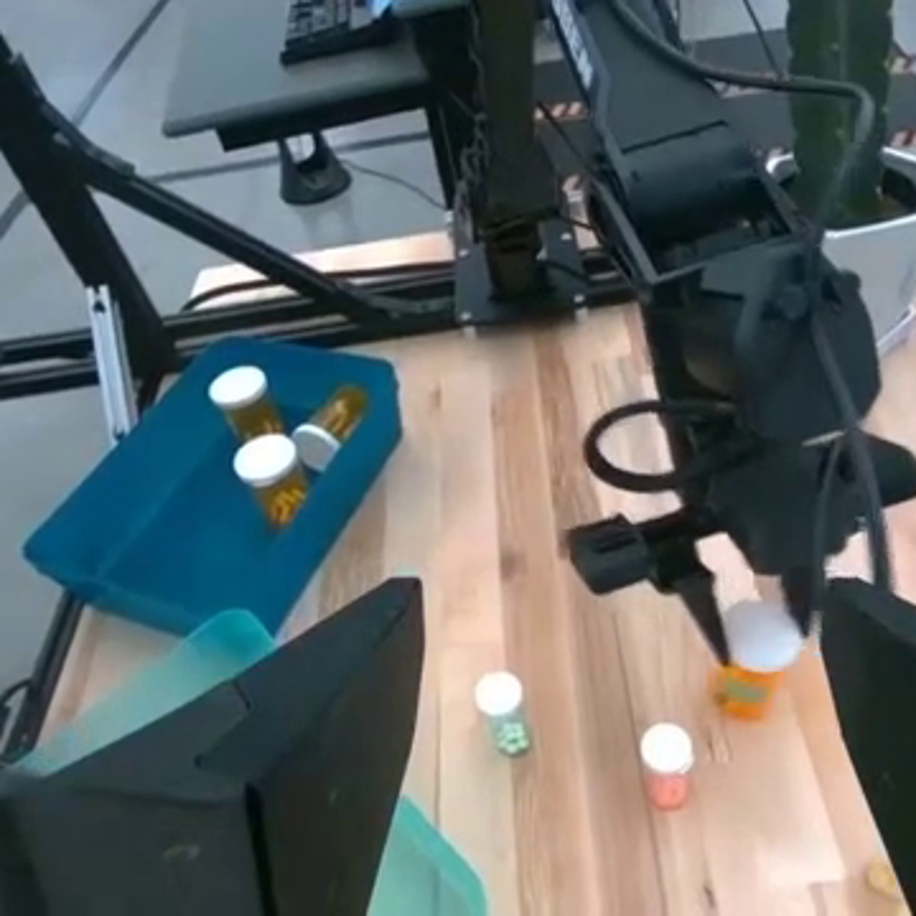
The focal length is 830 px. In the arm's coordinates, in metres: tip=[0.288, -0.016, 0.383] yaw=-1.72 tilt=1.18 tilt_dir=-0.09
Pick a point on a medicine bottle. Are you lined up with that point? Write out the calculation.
Medicine bottle: at (749, 673)
Where the gripper would land if lowered vertically: below the image
Offset right in the image: about 0.067 m
Offset up in the image: about 0.199 m
Image right, in the arm's axes = (cos(yaw), sin(yaw)) = (cos(-1.72), sin(-1.72)) = (-0.149, -0.989)
Image up, in the arm's axes = (-sin(yaw), cos(yaw)) = (0.989, -0.149)
Move = offset right * image right + offset up * image up = 0.067 * (-0.149, -0.989) + 0.199 * (0.989, -0.149) = (0.187, -0.096) m
Target = tip + move = (0.288, -0.016) + (0.187, -0.096) = (0.475, -0.112) m
Distance to move = sqrt(0.187^2 + (-0.096)^2) = 0.210 m
Lined up (within 0.02 m)? 0.210 >= 0.02, so no
